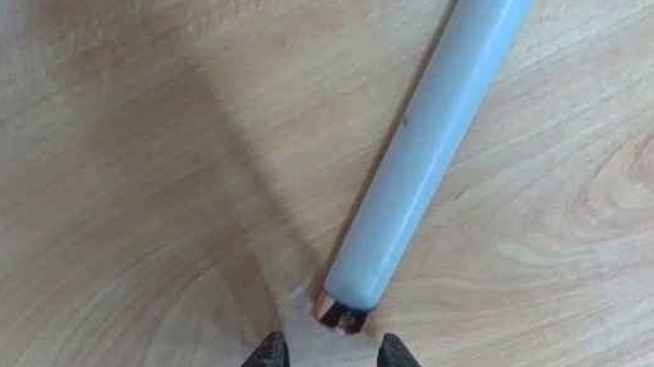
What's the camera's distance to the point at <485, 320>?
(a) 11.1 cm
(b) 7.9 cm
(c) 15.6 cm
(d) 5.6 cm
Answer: c
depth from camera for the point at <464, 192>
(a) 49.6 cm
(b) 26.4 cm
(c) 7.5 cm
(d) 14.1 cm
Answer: d
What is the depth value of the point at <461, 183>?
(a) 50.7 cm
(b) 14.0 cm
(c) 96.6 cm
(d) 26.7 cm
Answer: b
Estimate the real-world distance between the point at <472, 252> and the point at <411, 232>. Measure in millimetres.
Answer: 16 mm.
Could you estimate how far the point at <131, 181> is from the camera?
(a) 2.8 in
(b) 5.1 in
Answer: b
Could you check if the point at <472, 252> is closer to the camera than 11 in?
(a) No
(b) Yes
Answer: b
